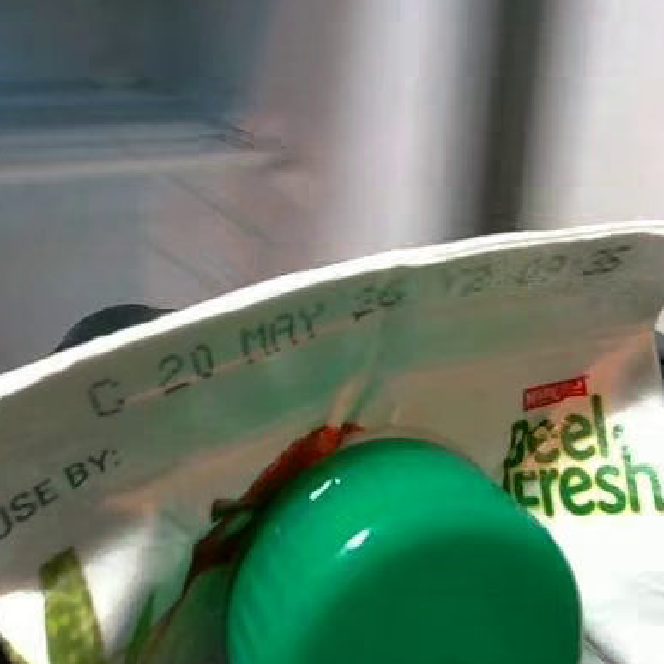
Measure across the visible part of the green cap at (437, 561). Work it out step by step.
True span ≈ 2.9 cm
Edge pixels: (241, 561), (567, 561)
Apparent span = 567 - 241 = 326 px
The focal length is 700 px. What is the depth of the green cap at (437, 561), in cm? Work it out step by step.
Depth = focal length × true span / apparent span = 700 × 2.9 / 326 = 6.2 cm
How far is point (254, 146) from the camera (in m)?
0.336
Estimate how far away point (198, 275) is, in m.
0.409
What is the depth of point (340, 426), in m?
0.064
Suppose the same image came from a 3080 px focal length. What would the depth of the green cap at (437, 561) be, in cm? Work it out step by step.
Depth = focal length × true span / apparent span = 3080 × 2.9 / 326 = 27.4 cm
